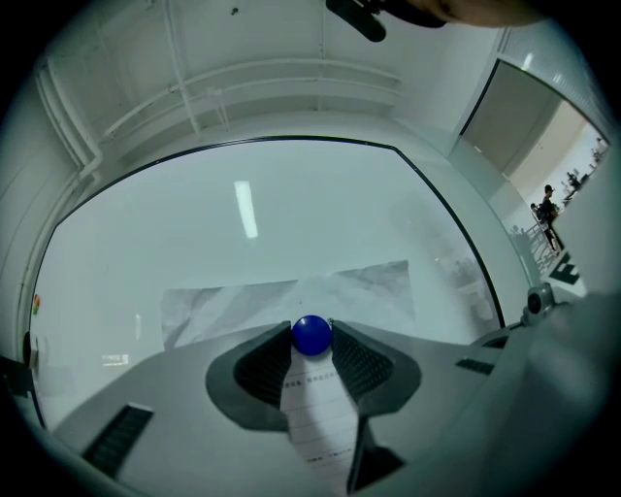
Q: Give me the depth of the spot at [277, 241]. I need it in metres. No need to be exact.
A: It's roughly 0.14 metres from the lens.
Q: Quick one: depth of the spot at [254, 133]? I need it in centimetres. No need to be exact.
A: Roughly 101 centimetres from the viewpoint.
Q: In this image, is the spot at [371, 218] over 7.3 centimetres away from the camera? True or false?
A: True
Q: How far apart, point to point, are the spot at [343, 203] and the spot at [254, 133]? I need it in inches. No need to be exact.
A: Approximately 53 inches.
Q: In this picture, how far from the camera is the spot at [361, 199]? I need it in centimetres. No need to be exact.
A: 19 centimetres from the camera.
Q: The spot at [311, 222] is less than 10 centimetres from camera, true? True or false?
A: False
